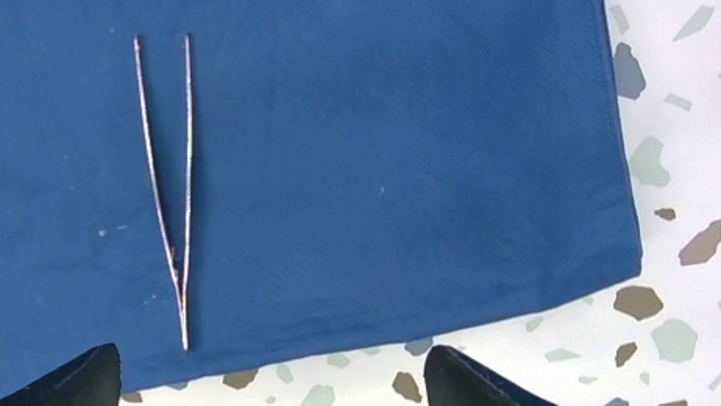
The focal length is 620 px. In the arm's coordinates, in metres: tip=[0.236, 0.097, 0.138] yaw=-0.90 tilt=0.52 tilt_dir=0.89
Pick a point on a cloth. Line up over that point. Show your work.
Cloth: at (412, 167)
Going straight down, the gripper lands at: (310, 226)
Error right in the image ≈ 0.040 m
Error up in the image ≈ 0.027 m
Image right, in the arm's axes = (cos(yaw), sin(yaw)) = (cos(-0.90), sin(-0.90)) = (0.622, -0.783)
Image up, in the arm's axes = (-sin(yaw), cos(yaw)) = (0.783, 0.622)
Move = error right × image right + error up × image up = 0.040 × (0.622, -0.783) + 0.027 × (0.783, 0.622) = (0.046, -0.015) m
Target = tip + move = (0.236, 0.097) + (0.046, -0.015) = (0.282, 0.082) m
Length of the move = √(0.046² + (-0.015)²) = 0.048 m
Lined up before moving (within 0.02 m)? 0.048 ≥ 0.02, so no
